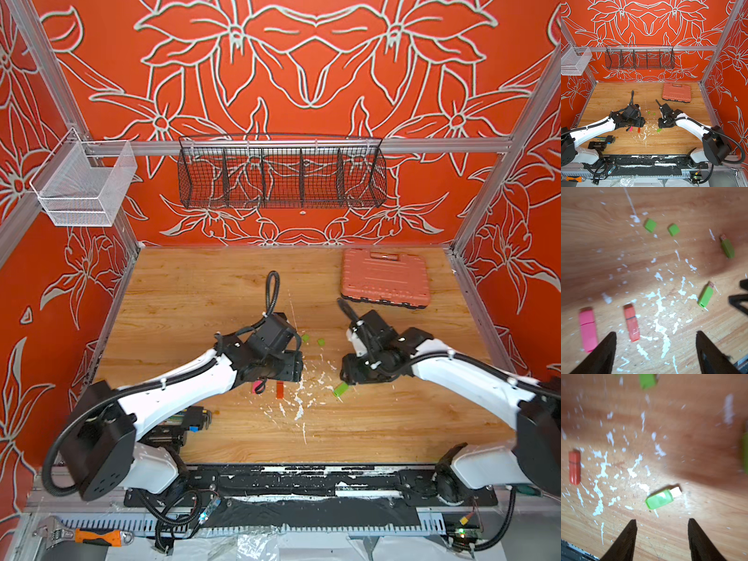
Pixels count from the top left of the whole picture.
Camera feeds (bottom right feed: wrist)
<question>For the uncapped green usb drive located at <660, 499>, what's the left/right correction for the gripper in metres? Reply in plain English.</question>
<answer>About 0.006 m left.</answer>
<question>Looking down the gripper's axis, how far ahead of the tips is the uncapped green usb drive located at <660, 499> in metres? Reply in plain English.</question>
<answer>Approximately 0.054 m.</answer>
